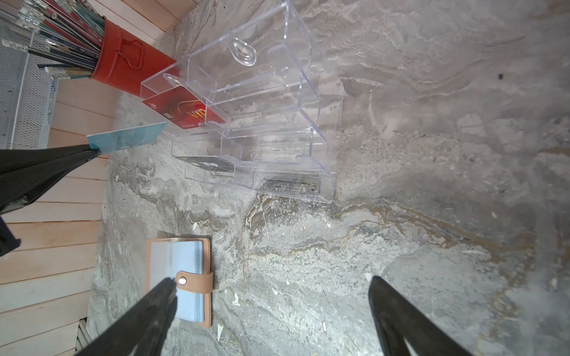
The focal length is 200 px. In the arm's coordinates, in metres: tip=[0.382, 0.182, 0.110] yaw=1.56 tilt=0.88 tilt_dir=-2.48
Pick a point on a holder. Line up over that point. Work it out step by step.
Holder: at (182, 262)
Going straight down, the gripper lands at: (343, 255)
Gap right in the picture ≈ -0.234 m
Gap up in the picture ≈ -0.034 m
Picture right, in the arm's axes = (cos(yaw), sin(yaw)) = (cos(1.56), sin(1.56)) = (0.011, 1.000)
Picture up, in the arm's axes = (-sin(yaw), cos(yaw)) = (-1.000, 0.011)
Move = gap right × picture right + gap up × picture up = -0.234 × (0.011, 1.000) + (-0.034) × (-1.000, 0.011) = (0.031, -0.234) m
Target = tip + move = (0.382, 0.182) + (0.031, -0.234) = (0.413, -0.052) m
Length of the move = √(0.031² + (-0.234)²) = 0.236 m
Lined up before the move (within 0.02 m)? 0.236 ≥ 0.02, so no
